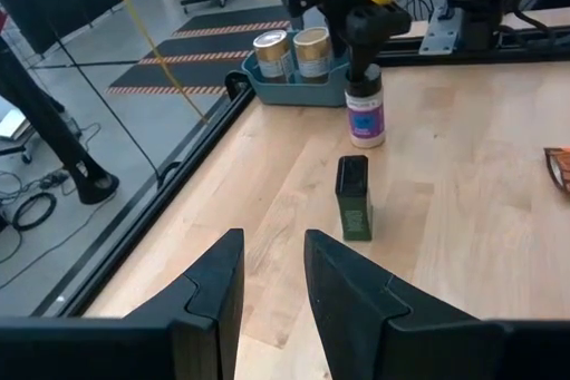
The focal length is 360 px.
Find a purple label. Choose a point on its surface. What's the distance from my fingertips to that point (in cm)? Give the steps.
Where the fingertips would meet: pixel (272, 250), depth ≈ 11.0 cm
Purple label: pixel (366, 120), depth ≈ 48.0 cm
Forward = object depth − fingertip depth = 48.0 − 11.0 = 37.0 cm
Right of the fingertips ≈ 15.9 cm
Down from the fingertips ≈ -10.7 cm
Distance = √(forward² + right² + down²) = √(37.0² + 15.9² + (-10.7)²) = 41.7 cm
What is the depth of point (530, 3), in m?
0.824
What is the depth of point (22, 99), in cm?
170.0
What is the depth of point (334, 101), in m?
0.593
